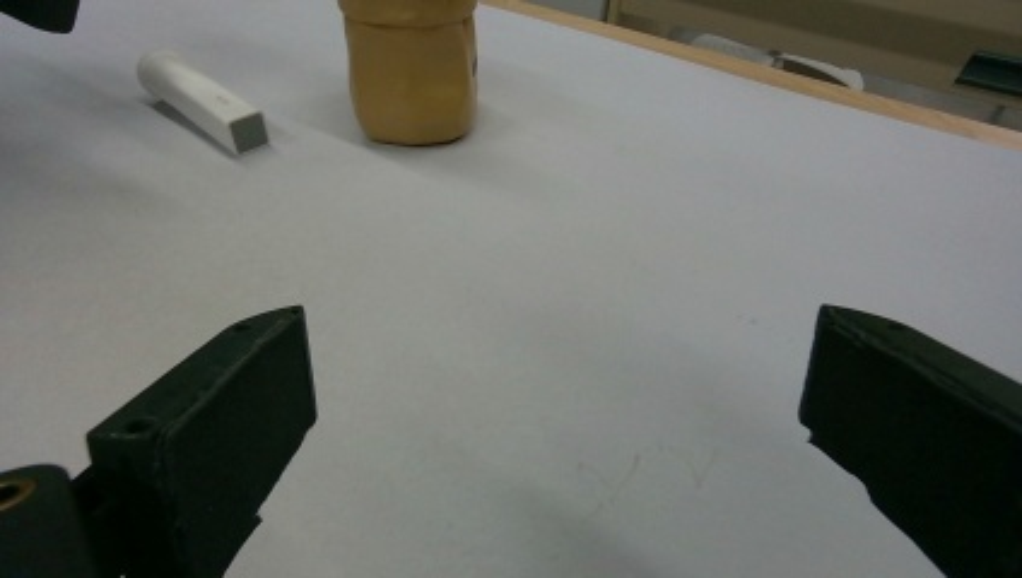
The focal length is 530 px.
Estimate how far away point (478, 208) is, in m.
0.24
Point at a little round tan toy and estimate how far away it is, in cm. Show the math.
Location: (410, 34)
Edge pixels: (350, 72), (473, 72)
Apparent size = 473 − 350 = 123 px
Real size ≈ 6.0 cm
Depth = focal length × real size / apparent size = 530 × 6.0 / 123 = 25.9 cm
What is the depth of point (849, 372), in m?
0.08
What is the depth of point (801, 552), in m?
0.14
